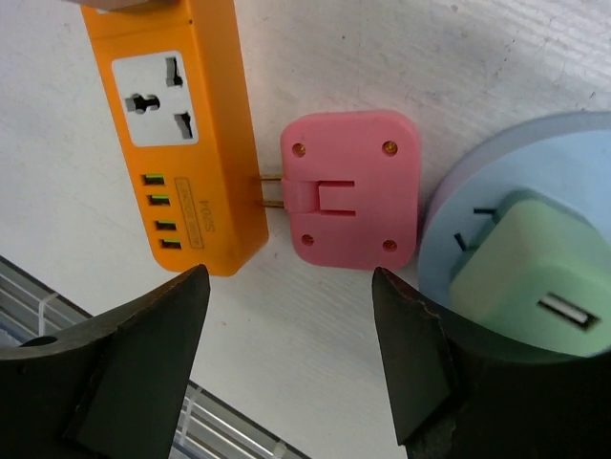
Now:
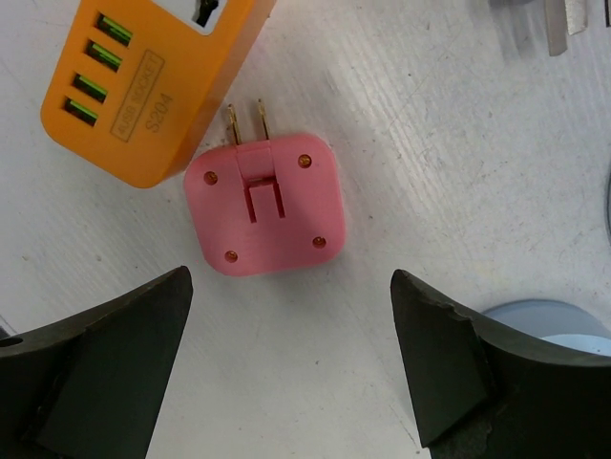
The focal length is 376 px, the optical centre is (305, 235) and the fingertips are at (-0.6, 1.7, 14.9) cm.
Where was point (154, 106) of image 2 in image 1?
[202, 213]
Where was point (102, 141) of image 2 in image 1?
[190, 255]
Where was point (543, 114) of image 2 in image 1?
out of view
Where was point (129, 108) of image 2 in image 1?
[190, 224]
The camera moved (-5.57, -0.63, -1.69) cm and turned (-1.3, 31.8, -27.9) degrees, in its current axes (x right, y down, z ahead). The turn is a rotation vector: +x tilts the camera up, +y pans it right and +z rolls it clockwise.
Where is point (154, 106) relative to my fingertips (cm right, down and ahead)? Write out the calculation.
In image 1: (202, 213)
Lens distortion: small
With the camera's turn undone = (202, 213) rotated by (1.3, -31.8, 27.9) degrees = (-49, 67)
Shift in x = -49 - 154 = -203 px
Pixels from centre = -49 - 305 = -354 px
Depth = (focal length * move right - pixels from centre * move ahead) / shift = (376 * (-5.57) - (-354) * (-1.69)) / (-203) = (-2094.32 - 598.26) / (-203) = -2692.58 / (-203) = 13.3 cm
Right of the camera = (x - centre x) * depth / focal length = (154 - 305) * 13.3 / 376 = -5.3 cm
Down from the camera = (y - centre y) * depth / focal length = (106 - 235) * 13.3 / 376 = -4.6 cm
Offset = (right, down, depth) - fingertips = (-5.3, -4.6, 13.3) - (-0.6, 1.7, 14.9) = (-4.7, -6.3, -1.6) cm
Would closing now pinch that exact spot? no
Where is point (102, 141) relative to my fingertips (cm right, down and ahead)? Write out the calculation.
In image 1: (190, 255)
Lens distortion: small
With the camera's turn undone = (190, 255) rotated by (1.3, -31.8, 27.9) degrees = (-104, 106)
Shift in x = -104 - 102 = -206 px
Pixels from centre = -104 - 305 = -409 px
Depth = (focal length * move right - pixels from centre * move ahead) / shift = (376 * (-5.57) - (-409) * (-1.69)) / (-206) = (-2094.32 - 691.21) / (-206) = -2785.53 / (-206) = 13.5 cm
Right of the camera = (x - centre x) * depth / focal length = (102 - 305) * 13.5 / 376 = -7.3 cm
Down from the camera = (y - centre y) * depth / focal length = (141 - 235) * 13.5 / 376 = -3.4 cm
Offset = (right, down, depth) - fingertips = (-7.3, -3.4, 13.5) - (-0.6, 1.7, 14.9) = (-6.7, -5.1, -1.4) cm
Would closing now pinch that exact spot? no
